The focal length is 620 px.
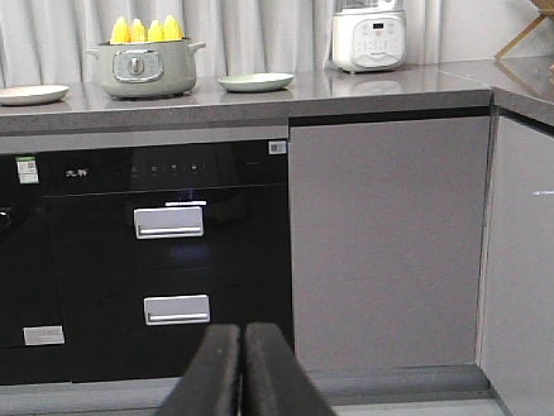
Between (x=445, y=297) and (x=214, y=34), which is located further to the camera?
(x=214, y=34)

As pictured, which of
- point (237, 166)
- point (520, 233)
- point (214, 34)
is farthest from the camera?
point (214, 34)

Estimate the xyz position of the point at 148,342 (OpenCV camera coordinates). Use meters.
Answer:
(-0.331, 0.348, 1.617)

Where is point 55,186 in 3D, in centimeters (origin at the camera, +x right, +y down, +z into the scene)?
(-52.4, -5.1, 147.0)

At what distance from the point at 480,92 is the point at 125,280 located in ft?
3.096

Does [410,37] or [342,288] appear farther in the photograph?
[410,37]

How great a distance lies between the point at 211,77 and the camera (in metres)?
1.983

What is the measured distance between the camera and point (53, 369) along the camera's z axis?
162.6 centimetres

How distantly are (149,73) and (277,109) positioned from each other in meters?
0.366

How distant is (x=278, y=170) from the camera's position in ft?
4.859

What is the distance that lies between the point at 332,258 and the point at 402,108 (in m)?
0.397

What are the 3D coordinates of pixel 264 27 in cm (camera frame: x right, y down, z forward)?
(-3.7, -56.9, 198.9)

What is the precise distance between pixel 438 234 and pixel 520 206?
244 mm

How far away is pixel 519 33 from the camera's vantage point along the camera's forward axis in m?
2.033

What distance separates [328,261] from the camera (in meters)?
1.558

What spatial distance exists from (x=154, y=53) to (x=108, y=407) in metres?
0.953

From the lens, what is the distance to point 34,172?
1460 millimetres

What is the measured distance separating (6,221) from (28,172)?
0.443 ft

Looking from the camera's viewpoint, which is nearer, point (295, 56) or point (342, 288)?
point (342, 288)

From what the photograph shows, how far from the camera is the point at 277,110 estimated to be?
56.21 inches

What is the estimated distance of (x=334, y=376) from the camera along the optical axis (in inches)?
65.65

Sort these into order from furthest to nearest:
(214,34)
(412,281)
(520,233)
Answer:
(214,34) > (412,281) > (520,233)

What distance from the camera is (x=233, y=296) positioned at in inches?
62.26
